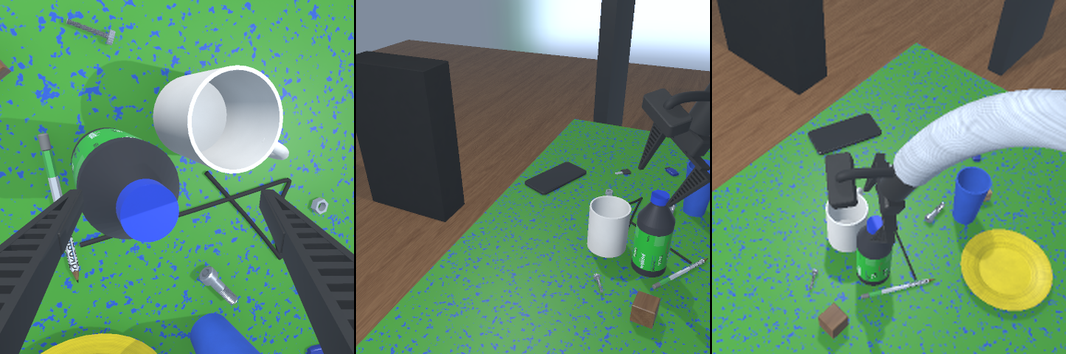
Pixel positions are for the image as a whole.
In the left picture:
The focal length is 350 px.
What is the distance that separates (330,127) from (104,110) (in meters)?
0.253

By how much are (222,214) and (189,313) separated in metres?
0.116

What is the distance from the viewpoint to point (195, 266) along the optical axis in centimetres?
37.1

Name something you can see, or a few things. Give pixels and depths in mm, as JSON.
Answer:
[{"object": "pencil", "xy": [56, 195], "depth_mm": 302}, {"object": "mug", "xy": [222, 118], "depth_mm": 342}, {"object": "bottle", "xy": [126, 183], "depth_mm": 184}, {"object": "nut", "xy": [322, 207], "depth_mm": 406}, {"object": "bolt", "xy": [96, 31], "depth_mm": 287}]

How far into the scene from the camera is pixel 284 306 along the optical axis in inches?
16.65

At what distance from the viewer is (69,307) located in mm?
334

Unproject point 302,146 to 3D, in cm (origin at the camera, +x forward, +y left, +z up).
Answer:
(38.4, -14.0, 3.4)

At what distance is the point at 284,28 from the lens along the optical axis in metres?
0.349

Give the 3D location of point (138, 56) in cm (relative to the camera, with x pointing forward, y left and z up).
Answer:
(30.9, 3.4, 10.7)

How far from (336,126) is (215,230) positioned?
0.183 metres

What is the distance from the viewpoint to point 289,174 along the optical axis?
0.386 metres

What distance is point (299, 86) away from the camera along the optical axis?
0.368m

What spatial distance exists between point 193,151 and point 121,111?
0.099 m

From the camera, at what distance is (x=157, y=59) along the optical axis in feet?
1.032

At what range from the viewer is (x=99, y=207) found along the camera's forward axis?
0.194 meters
